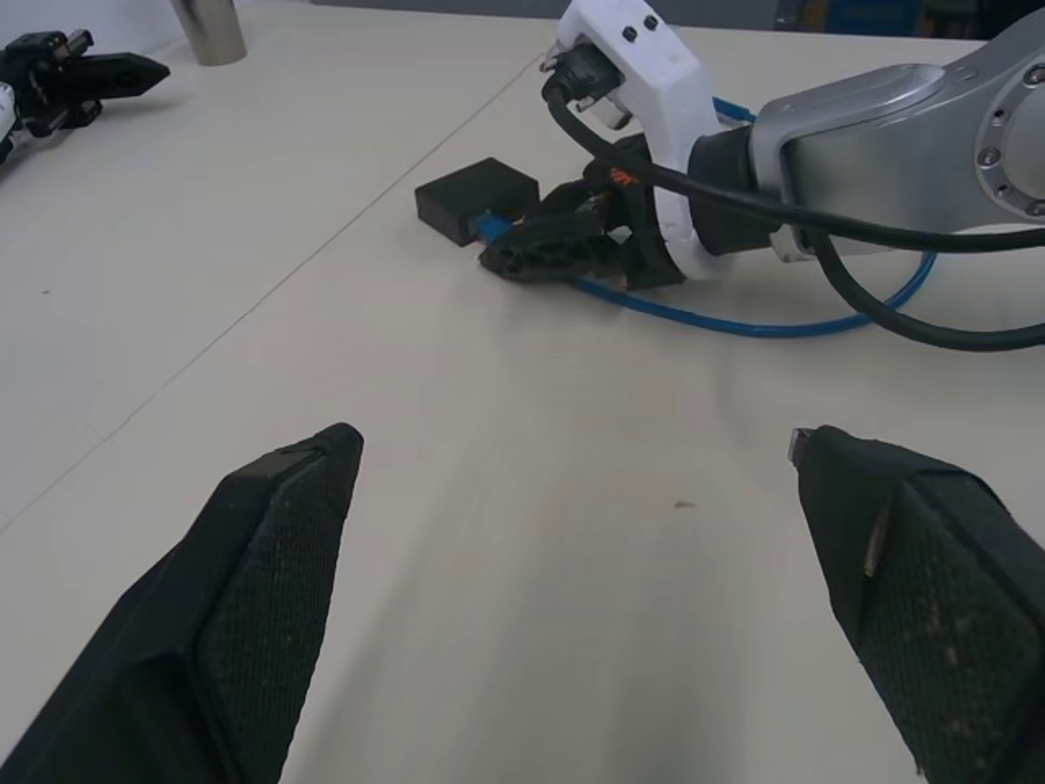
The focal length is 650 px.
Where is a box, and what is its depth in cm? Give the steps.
Position in the image: (477, 196)
Endpoints: (424, 223), (531, 178)
Size in pixels = sqrt((531 - 424)^2 + (223 - 178)^2) = 116 px
True size ≈ 6.3 cm
Depth = focal length * true size / size in pixels = 650 * 6.3 / 116 = 35.3 cm
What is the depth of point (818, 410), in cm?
24.3
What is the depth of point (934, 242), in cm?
19.5
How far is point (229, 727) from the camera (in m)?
0.062
